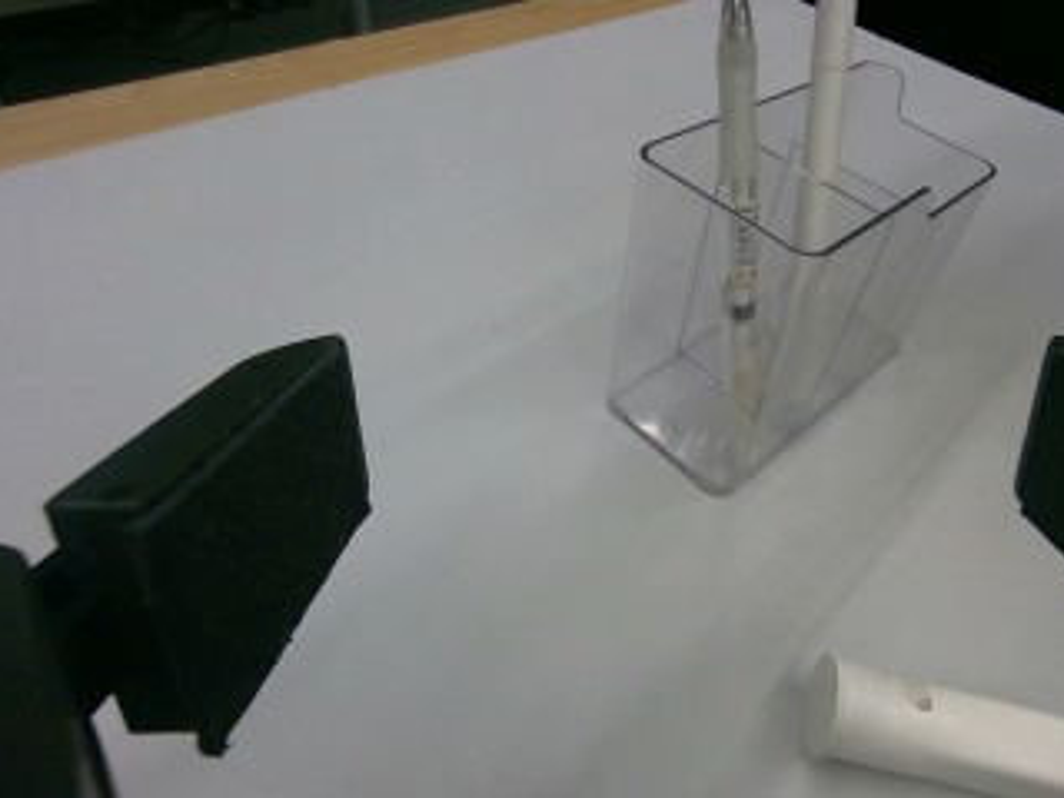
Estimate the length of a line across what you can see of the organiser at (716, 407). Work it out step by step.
Physical size ~ 15.5 cm
Edge pixels: (610, 408), (902, 116)
Size in pixels = sqrt((902 - 610)**2 + (408 - 116)**2) = 413 px
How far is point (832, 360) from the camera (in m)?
0.240
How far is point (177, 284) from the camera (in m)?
0.285
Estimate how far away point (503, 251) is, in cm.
32.6
